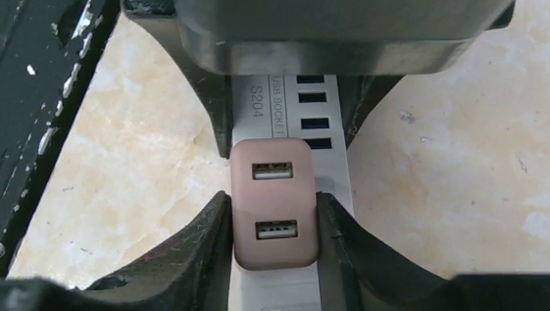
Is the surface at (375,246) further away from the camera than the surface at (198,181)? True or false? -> False
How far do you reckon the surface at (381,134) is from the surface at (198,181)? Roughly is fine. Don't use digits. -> Ten centimetres
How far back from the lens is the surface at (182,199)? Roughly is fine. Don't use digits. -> Twenty-two centimetres
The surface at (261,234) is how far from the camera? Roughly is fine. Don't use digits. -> Thirteen centimetres
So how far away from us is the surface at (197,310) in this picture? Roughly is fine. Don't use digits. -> Nine centimetres
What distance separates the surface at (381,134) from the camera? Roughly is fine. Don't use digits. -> Twenty-two centimetres
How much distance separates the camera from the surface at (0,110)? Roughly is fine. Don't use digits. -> Twenty-two centimetres
